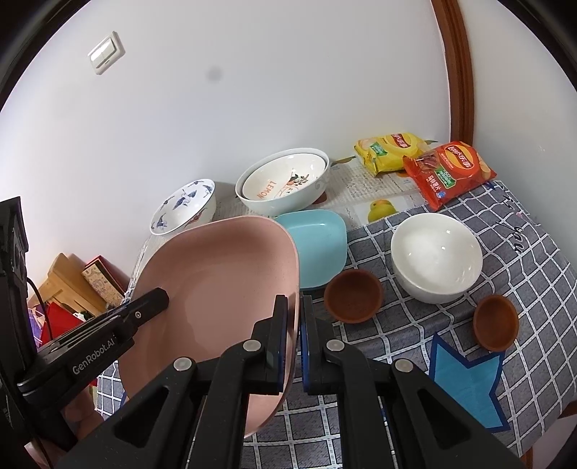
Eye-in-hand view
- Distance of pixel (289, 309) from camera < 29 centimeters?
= yes
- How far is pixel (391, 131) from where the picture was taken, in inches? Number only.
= 19
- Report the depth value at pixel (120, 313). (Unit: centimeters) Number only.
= 10
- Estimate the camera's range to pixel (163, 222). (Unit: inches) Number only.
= 19
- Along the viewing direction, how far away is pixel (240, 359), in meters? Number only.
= 0.07
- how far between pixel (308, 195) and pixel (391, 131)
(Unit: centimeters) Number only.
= 33
